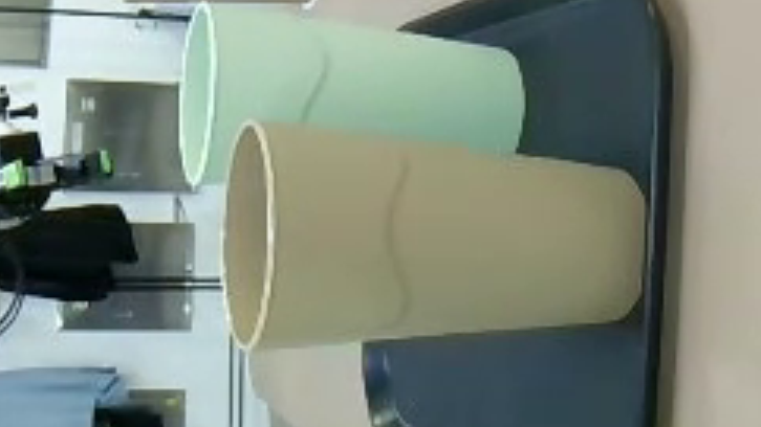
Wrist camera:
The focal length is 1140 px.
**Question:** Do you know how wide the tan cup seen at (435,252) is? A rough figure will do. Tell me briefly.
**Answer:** Probably around 73 mm.

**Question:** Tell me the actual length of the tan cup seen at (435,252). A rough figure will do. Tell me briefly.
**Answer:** Approximately 168 mm.

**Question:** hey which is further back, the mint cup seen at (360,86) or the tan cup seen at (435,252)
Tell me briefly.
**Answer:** The mint cup is deeper.

